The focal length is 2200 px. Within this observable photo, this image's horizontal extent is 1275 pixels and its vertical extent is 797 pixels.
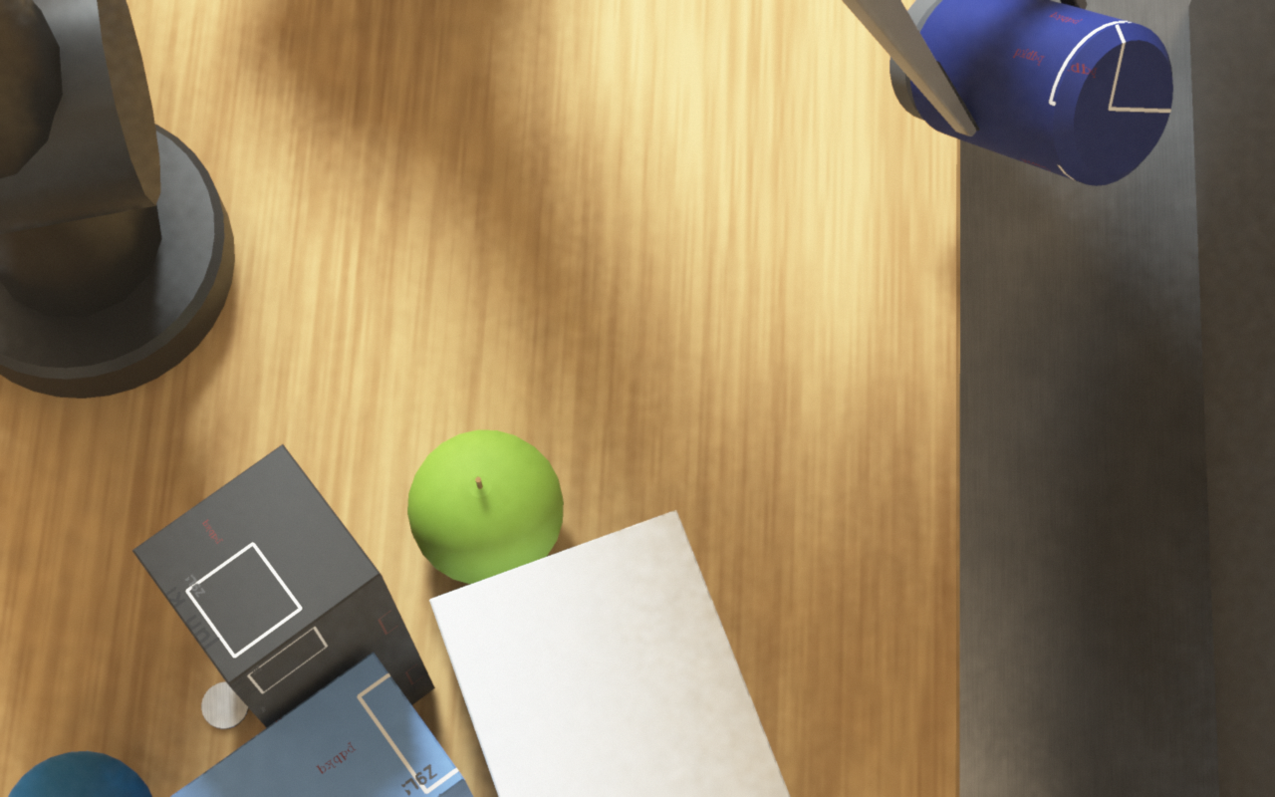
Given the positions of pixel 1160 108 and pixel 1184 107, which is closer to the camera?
pixel 1160 108

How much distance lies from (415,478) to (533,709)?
12.2 cm

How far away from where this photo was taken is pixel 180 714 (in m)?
1.00

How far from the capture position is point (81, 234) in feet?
3.13

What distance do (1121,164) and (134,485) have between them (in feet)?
1.56

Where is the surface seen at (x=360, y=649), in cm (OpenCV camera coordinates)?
(-11.0, 9.9, 87.0)

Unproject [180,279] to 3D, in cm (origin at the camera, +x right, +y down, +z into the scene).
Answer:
(-21.4, -5.6, 103.0)

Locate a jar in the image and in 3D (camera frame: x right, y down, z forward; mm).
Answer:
(1047, 84), at (172, -132, 924)

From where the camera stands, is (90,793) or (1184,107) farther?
(1184,107)

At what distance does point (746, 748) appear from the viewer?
3.038 feet

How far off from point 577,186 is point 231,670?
0.37m

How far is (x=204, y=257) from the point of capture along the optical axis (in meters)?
1.03

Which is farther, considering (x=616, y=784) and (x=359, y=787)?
(x=616, y=784)

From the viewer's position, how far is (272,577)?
81.0 cm

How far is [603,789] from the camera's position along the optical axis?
3.022ft

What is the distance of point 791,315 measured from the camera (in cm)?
105.8

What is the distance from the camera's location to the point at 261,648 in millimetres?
801

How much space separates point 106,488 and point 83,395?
0.05 m
